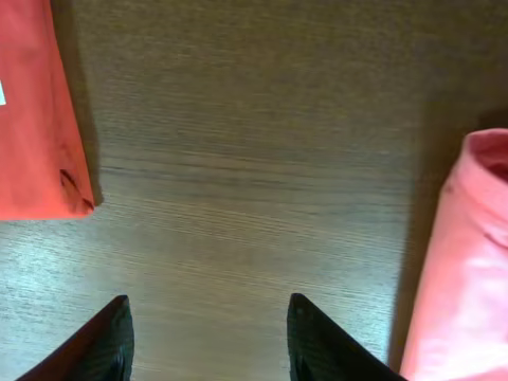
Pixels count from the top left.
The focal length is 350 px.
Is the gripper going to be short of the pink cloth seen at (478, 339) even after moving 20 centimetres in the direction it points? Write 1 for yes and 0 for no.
0
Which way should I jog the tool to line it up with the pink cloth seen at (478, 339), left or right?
Right.
